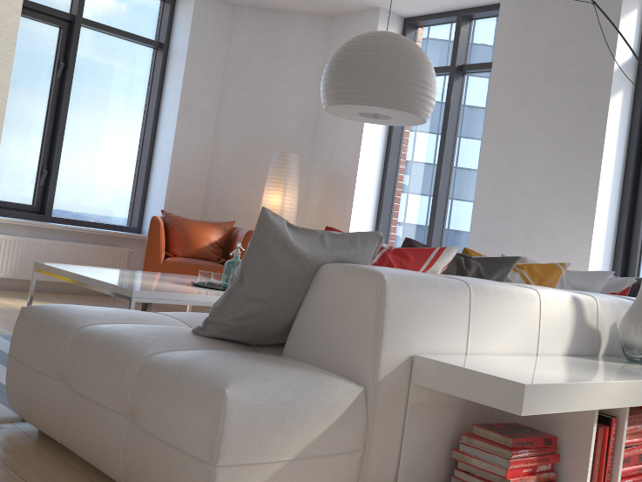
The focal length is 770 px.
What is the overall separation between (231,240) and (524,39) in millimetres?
2990

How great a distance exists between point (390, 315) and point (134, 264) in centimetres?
546

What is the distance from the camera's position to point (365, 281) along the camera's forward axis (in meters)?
2.21

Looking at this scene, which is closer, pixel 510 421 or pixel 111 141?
pixel 510 421

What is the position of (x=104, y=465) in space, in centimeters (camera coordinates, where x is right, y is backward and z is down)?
(-61, -217, 63)

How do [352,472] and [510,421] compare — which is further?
[510,421]

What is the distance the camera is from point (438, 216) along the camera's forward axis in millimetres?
6880

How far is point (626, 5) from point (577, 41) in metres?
0.39

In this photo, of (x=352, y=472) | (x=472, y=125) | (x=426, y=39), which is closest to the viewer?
(x=352, y=472)

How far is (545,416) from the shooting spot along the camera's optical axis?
2.48 m

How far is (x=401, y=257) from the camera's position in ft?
8.87

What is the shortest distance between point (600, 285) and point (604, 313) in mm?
553

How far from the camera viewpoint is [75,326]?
243 cm

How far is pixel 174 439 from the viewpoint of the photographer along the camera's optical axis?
6.23 ft

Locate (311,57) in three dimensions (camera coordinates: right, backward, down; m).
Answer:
(-0.09, -7.57, -1.81)

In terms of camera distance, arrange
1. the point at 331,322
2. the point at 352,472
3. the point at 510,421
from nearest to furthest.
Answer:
the point at 352,472
the point at 331,322
the point at 510,421

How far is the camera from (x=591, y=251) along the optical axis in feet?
17.9

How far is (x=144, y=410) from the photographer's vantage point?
79.4 inches

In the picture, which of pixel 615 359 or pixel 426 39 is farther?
pixel 426 39

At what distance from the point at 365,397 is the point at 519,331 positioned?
2.36 ft

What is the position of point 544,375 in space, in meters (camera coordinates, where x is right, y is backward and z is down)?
(0.62, -2.22, 0.37)

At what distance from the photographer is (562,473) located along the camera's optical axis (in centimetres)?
242

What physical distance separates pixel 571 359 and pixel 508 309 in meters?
0.36
